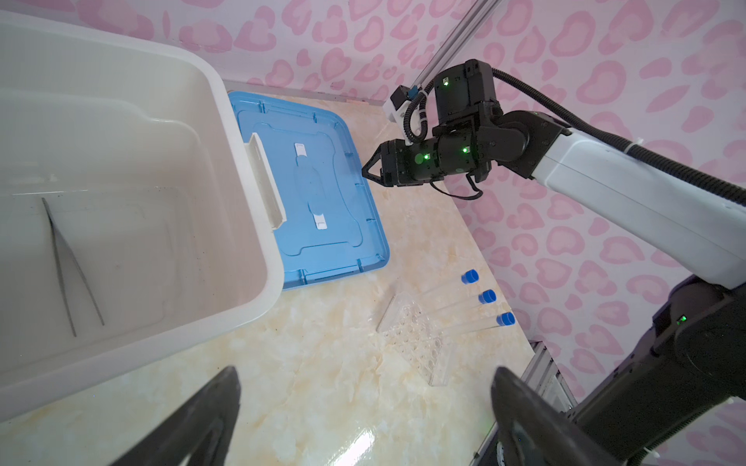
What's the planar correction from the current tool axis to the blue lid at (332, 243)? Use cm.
left by 5 cm, then down by 13 cm
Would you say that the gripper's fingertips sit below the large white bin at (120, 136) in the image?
yes
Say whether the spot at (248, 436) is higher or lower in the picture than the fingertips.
lower
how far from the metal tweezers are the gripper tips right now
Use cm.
36 cm
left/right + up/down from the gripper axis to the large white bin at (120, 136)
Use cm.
left by 25 cm, then up by 5 cm
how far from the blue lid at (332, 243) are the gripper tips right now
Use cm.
35 cm
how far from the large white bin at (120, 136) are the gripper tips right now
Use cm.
33 cm
